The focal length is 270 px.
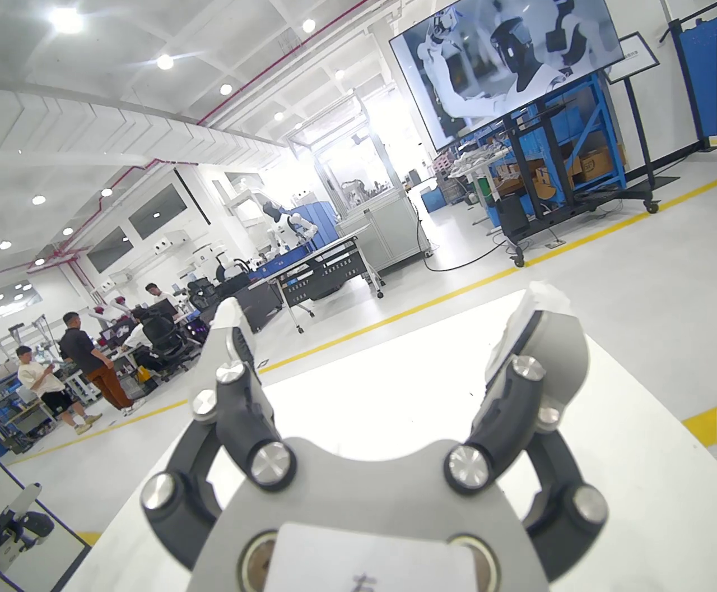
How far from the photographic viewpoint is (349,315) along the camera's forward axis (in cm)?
290.3

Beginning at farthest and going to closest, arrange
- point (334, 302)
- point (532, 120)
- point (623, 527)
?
point (334, 302) → point (532, 120) → point (623, 527)

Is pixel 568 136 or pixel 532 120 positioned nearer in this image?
pixel 532 120

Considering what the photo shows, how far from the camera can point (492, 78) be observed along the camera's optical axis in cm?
178.5

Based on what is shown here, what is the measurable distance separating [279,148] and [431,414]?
7.148m

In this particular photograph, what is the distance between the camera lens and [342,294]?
3.707 metres

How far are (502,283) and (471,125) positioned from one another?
1.165 meters

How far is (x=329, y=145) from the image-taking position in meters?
3.291

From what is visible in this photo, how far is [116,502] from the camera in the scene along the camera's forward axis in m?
1.755

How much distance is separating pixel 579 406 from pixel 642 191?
233.8 cm

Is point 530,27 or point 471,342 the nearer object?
point 471,342

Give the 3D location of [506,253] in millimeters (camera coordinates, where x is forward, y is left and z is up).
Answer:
(2389, -1267, 266)

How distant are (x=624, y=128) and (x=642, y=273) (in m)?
1.644

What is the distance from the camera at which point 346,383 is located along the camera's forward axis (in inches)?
23.33

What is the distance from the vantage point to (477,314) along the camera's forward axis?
584 millimetres

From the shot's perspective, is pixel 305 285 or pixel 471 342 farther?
pixel 305 285

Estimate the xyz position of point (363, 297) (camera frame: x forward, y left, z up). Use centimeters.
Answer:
(321.2, 0.2, -17.3)

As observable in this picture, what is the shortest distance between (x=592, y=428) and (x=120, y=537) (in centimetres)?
84.3

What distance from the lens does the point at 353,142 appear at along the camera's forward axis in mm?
3275

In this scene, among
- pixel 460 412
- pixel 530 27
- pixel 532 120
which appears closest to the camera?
pixel 460 412

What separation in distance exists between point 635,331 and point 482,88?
1.760m

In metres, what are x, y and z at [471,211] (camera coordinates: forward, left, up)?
(4.410, -1.764, 1.184)

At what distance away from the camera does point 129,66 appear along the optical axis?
2817mm
